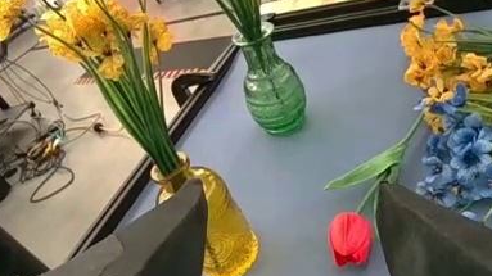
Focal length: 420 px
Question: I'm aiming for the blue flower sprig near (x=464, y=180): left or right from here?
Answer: right

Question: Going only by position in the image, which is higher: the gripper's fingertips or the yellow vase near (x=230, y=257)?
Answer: the gripper's fingertips

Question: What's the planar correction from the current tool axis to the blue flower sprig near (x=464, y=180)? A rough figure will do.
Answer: right: 16 centimetres / down: 10 centimetres

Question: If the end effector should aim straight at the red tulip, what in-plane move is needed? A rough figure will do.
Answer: right: 7 centimetres / down: 14 centimetres

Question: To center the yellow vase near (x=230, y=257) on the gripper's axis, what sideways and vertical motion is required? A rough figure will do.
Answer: left: 3 centimetres / down: 18 centimetres

